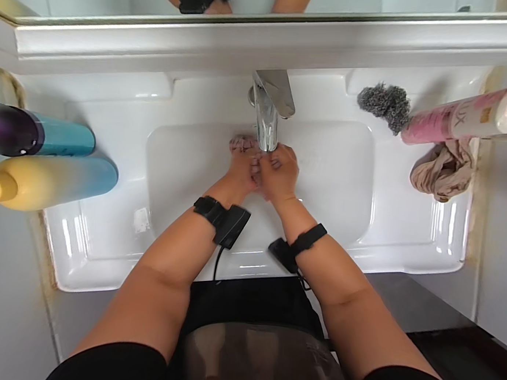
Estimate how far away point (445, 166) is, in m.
0.409
